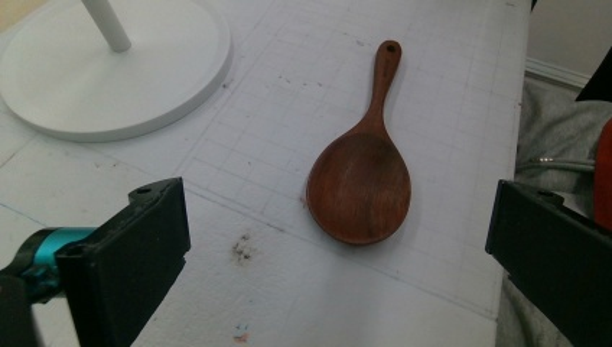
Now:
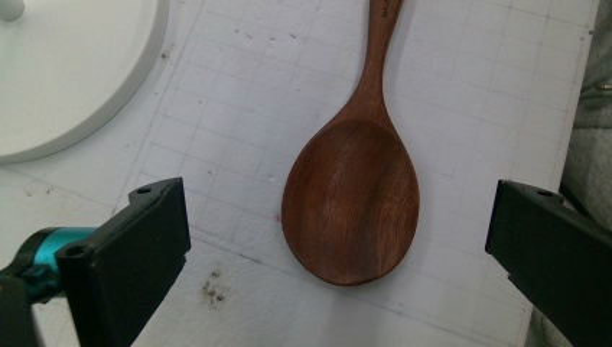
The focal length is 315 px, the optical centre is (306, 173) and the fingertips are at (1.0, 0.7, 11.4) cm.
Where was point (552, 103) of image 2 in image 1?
[500, 142]
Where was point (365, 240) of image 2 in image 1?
[370, 216]
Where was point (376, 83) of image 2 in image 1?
[379, 112]
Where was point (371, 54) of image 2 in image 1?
[375, 96]
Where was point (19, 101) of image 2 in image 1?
[110, 100]
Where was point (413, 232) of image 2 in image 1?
[406, 212]
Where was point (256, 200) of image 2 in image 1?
[284, 185]
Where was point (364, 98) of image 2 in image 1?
[371, 120]
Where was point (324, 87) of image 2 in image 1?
[340, 116]
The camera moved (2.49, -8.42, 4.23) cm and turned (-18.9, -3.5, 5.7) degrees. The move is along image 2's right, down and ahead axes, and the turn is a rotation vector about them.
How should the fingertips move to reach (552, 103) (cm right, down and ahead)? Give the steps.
Match in image 1: (500, 142)
Lens distortion: small
With the camera's turn undone = (500, 142) rotated by (18.9, 3.5, -5.7) degrees = (541, 1)
Shift in y = 1 − 103 = -102 px
Pixels from centre = 1 − 173 = -172 px
Depth = (focal length × move down − pixels from centre × move ahead) ÷ shift = (315 × (-8.42) − (-172) × 4.23) ÷ (-102) = (-2652.3 − (-727.56)) ÷ (-102) = -1924.74 ÷ (-102) = 18.9 cm
Right of the camera ≈ 15.0 cm
Down from the camera ≈ -4.3 cm
Offset = (right, down, depth) − fingertips = (15.0, -4.3, 18.9) − (1.0, 0.7, 11.4) = (14.0, -5.0, 7.5) cm
Between the fingers? no
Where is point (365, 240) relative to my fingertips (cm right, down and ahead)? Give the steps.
Match in image 1: (370, 216)
Lens distortion: small
With the camera's turn undone = (370, 216) rotated by (18.9, 3.5, -5.7) degrees = (390, 103)
Shift in y = 103 − 240 = -137 px
Pixels from centre = 103 − 173 = -70 px
Depth = (focal length × move down − pixels from centre × move ahead) ÷ shift = (315 × (-8.42) − (-70) × 4.23) ÷ (-137) = (-2652.3 − (-296.1)) ÷ (-137) = -2356.2 ÷ (-137) = 17.2 cm
Right of the camera = (x − centre x) × depth ÷ focal length = (365 − 306) × 17.2 ÷ 315 = 3.2 cm
Down from the camera = (y − centre y) × depth ÷ focal length = (240 − 173) × 17.2 ÷ 315 = 3.7 cm
Offset = (right, down, depth) − fingertips = (3.2, 3.7, 17.2) − (1.0, 0.7, 11.4) = (2.2, 3.0, 5.8) cm
Between the fingers? no
